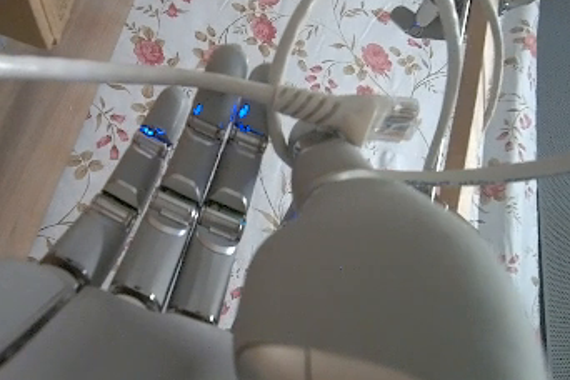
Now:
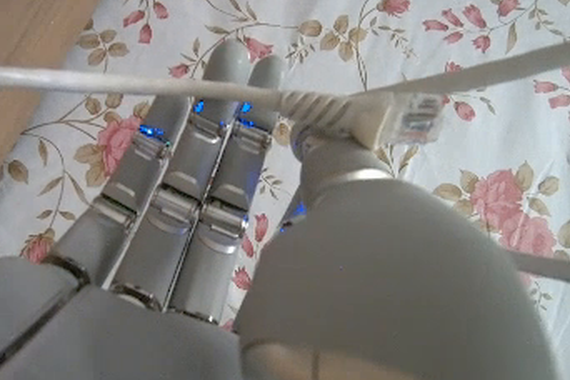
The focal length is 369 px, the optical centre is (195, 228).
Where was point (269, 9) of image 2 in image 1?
hidden
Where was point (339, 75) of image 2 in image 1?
hidden
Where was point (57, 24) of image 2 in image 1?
[55, 170]
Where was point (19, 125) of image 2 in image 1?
[31, 243]
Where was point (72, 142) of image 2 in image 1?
hidden
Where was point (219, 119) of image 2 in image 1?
moved
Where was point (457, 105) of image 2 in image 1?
hidden
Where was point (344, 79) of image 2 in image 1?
hidden
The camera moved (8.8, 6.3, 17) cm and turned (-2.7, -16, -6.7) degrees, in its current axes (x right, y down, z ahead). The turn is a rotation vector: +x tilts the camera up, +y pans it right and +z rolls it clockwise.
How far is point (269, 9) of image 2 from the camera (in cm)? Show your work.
Same point in image 1: hidden, so can't triangulate
Depth by eye ≈ 37.6 cm
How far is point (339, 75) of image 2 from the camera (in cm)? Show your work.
Same point in image 1: hidden, so can't triangulate
Depth by eye ≈ 36.1 cm
